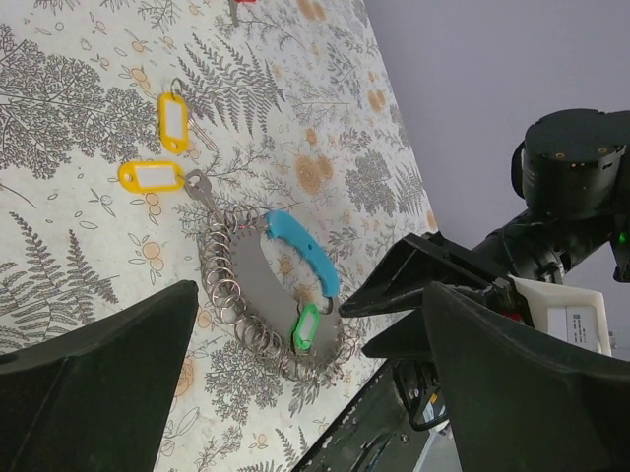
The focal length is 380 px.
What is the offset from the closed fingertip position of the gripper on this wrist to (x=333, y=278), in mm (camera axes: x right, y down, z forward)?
(20, 21, 253)

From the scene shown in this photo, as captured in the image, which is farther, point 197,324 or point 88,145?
point 197,324

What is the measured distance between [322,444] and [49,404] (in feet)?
1.025

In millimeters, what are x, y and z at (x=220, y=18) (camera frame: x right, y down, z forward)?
(-94, -217, 369)

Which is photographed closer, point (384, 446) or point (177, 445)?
point (177, 445)

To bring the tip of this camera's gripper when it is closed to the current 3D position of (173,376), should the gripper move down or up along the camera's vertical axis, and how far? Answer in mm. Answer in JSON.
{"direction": "down", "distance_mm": 26}

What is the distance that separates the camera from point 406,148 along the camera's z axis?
0.702 metres

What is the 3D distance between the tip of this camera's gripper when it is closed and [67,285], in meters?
0.146

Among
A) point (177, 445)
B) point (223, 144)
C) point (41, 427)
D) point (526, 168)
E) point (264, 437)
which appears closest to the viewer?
point (41, 427)

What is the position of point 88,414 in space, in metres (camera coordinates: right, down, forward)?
(-0.048, 0.036, 0.079)

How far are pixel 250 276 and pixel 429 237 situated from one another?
15.0 cm

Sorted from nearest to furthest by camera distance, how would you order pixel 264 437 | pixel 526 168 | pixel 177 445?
1. pixel 177 445
2. pixel 526 168
3. pixel 264 437

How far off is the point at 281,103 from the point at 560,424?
15.84 inches

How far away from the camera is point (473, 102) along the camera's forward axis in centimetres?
71.8

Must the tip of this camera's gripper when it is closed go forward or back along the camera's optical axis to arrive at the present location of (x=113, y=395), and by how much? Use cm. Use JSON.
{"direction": "back", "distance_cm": 6.0}

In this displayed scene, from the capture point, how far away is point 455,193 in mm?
772

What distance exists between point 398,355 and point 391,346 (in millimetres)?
11

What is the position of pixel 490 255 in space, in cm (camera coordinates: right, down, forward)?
(12.7, 1.0, 27.9)

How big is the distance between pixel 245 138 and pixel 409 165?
410 mm

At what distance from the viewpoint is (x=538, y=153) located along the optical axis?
0.779ft

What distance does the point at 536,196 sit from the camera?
25.9 cm

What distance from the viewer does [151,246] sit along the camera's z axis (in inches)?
9.99

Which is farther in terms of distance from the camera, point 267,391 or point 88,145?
point 267,391

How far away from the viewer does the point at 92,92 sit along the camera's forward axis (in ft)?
0.809

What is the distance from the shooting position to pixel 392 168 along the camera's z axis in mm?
622

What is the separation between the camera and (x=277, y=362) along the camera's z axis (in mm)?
318

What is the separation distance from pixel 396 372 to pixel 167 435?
29.7cm
